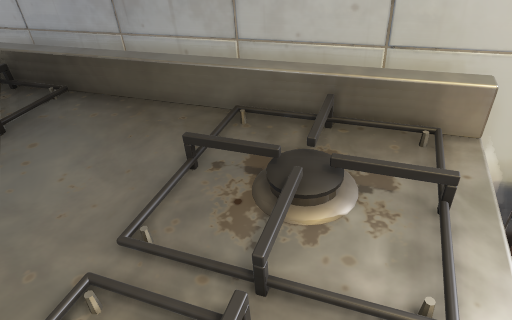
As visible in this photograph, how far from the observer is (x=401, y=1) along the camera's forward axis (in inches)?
16.34

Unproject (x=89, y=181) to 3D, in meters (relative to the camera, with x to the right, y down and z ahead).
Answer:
(-0.164, 0.021, 0.354)

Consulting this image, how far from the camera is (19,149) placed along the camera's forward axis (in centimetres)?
41.4

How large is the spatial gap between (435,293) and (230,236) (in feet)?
0.48

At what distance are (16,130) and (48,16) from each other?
0.26 metres

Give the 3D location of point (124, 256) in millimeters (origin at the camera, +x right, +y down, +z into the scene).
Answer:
(-100, 73, 273)

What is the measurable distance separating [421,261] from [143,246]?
19.8 cm

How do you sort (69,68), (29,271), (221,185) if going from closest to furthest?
(29,271) → (221,185) → (69,68)

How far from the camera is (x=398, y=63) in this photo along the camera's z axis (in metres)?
0.45

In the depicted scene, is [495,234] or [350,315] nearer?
[350,315]

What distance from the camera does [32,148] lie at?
16.28 inches

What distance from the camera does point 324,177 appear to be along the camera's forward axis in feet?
0.98

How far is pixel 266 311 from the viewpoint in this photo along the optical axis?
8.99 inches

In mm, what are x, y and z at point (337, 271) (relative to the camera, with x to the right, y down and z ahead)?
(57, 78, 250)

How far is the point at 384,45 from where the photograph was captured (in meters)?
0.45

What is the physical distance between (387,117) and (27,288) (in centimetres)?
36.3

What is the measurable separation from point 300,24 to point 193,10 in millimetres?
157

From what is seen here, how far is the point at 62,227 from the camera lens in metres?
0.30

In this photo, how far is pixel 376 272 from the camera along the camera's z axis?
24.7 centimetres

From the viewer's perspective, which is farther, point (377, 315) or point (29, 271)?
point (29, 271)

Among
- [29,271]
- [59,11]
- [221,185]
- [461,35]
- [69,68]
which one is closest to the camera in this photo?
[29,271]

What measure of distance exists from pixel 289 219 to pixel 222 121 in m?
0.16
